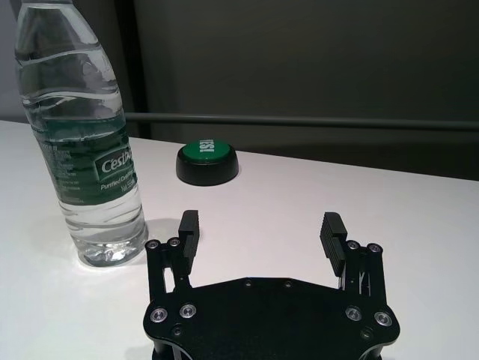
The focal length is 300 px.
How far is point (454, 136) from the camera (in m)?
0.856
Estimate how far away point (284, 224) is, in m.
0.313
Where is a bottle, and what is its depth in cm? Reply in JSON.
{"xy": [86, 143], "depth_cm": 20.2}
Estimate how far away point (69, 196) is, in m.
0.219
